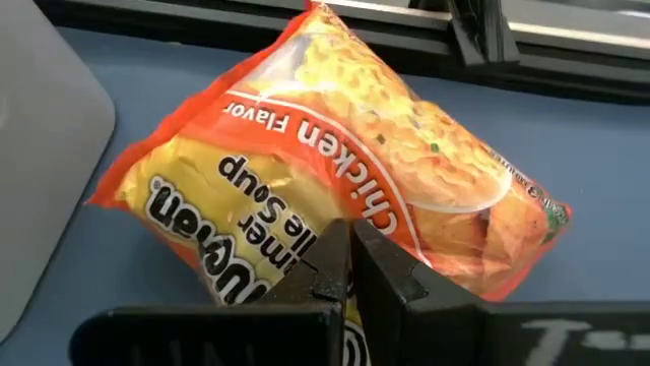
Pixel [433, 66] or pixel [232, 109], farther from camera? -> Probably pixel [433, 66].
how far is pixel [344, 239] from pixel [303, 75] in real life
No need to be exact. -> 54 mm
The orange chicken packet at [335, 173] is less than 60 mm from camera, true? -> no
